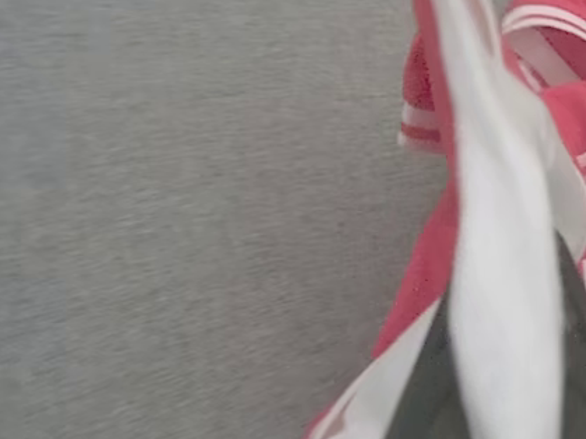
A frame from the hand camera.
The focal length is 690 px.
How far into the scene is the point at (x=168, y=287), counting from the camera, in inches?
8.9in

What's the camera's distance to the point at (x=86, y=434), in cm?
20.9cm

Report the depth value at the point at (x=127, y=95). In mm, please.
245mm

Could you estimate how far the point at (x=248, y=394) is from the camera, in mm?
219mm

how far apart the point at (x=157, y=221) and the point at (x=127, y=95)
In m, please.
0.045m

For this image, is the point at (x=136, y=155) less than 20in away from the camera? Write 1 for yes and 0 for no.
1

